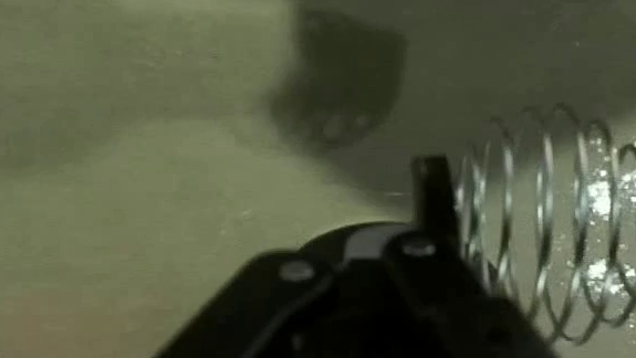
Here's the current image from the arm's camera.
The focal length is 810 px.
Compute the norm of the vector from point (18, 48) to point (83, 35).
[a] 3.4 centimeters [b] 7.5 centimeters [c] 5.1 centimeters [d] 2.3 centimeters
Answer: d
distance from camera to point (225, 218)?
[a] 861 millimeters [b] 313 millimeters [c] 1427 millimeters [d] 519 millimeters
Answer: b
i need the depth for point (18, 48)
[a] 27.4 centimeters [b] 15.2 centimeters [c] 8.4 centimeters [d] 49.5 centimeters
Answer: a
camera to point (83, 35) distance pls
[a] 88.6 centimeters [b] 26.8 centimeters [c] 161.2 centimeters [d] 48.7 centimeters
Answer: b
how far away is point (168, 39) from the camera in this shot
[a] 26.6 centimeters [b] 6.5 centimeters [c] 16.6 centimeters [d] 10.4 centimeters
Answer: a
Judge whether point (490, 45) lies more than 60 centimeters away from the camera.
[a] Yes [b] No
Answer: b
